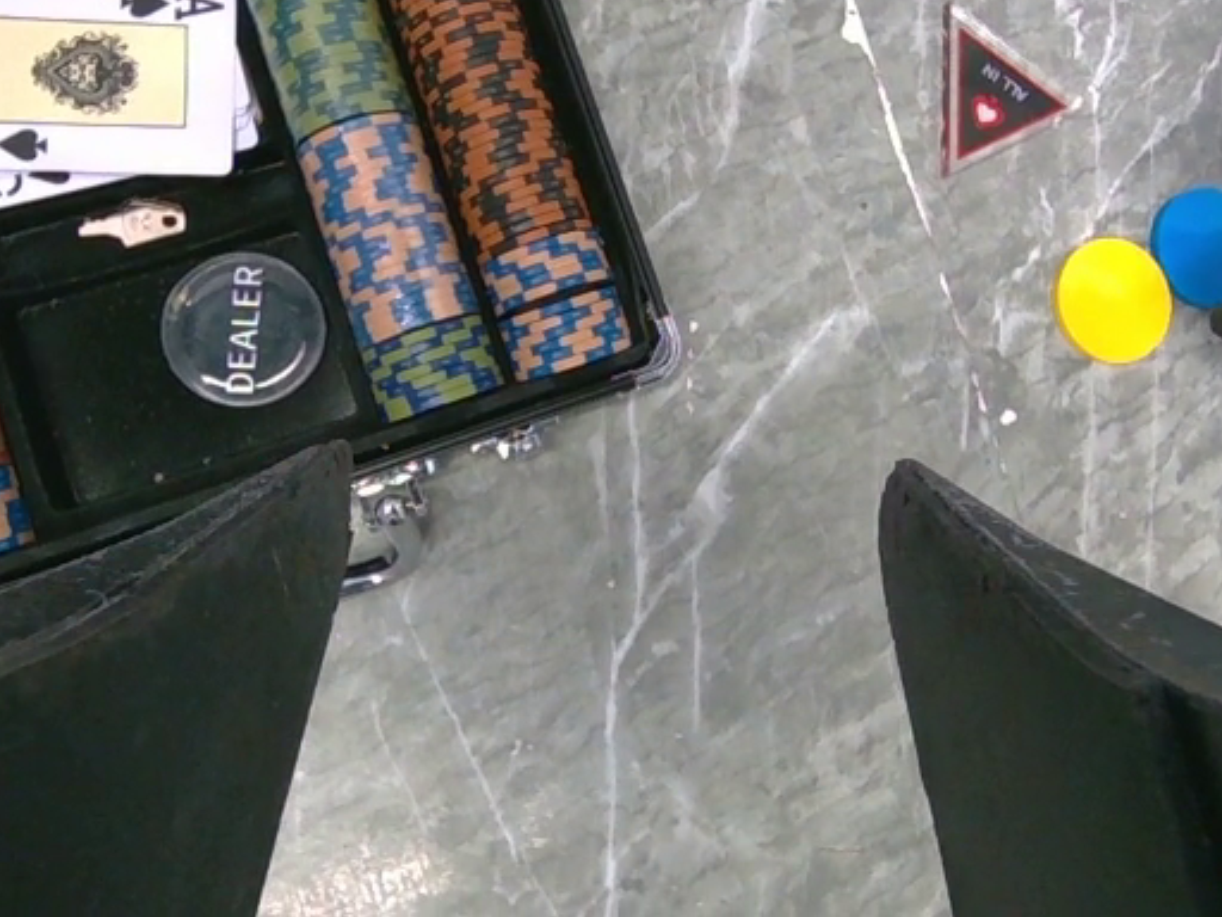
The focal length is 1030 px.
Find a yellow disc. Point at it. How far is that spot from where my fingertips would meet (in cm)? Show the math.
Where the fingertips would meet: pixel (613, 474), depth ≈ 14.9 cm
Yellow disc: pixel (1111, 292), depth ≈ 40.6 cm
Ahead = object depth - fingertip depth = 40.6 - 14.9 = 25.7 cm
Right of the fingertips ≈ 18.6 cm
Down from the fingertips ≈ -4.1 cm
Straight-line distance = √(ahead² + right² + down²) = √(25.7² + 18.6² + (-4.1)²) = 32.0 cm
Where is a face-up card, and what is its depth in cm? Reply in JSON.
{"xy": [79, 72], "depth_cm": 31.6}
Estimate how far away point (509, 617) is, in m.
0.350
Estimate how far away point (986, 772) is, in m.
0.101
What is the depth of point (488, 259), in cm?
32.4
